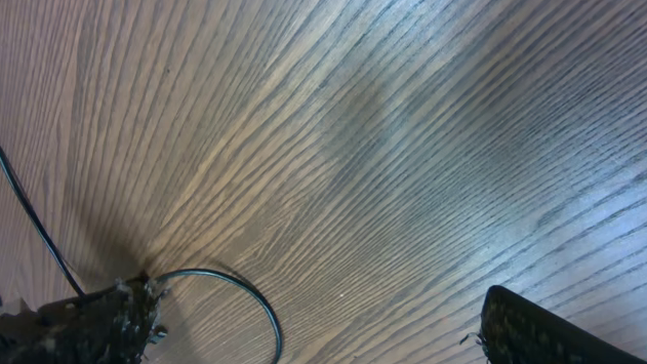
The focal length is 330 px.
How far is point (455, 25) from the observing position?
0.15 metres

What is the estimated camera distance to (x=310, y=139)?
0.674ft

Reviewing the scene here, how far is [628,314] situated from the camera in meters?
0.19

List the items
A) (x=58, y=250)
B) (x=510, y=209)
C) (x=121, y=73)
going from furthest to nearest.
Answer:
(x=58, y=250) → (x=121, y=73) → (x=510, y=209)

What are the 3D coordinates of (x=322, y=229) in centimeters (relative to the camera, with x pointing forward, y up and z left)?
(23.1, -3.3, 0.1)

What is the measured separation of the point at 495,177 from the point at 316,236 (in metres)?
0.12

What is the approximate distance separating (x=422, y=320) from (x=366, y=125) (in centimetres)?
14.6

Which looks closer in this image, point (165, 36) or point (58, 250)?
point (165, 36)

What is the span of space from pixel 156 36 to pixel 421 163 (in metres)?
0.18

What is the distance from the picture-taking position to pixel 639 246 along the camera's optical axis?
6.67 inches

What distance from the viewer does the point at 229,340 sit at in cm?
32.8

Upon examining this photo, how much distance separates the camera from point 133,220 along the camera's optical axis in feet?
0.98

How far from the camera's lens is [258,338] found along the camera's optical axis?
31.0 cm

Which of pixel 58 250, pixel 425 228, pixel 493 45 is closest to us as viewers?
pixel 493 45

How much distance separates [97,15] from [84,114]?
0.08 metres

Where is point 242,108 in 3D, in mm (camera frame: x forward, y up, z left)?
(212, 47, 52)

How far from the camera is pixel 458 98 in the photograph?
16.8cm

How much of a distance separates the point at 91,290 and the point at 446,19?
44.2 centimetres

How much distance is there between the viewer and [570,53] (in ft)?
0.48

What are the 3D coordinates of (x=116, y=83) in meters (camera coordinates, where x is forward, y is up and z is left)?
(0.238, 0.071, 0.150)

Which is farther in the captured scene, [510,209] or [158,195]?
[158,195]

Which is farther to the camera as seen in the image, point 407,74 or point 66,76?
point 66,76

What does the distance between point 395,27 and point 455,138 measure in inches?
2.57
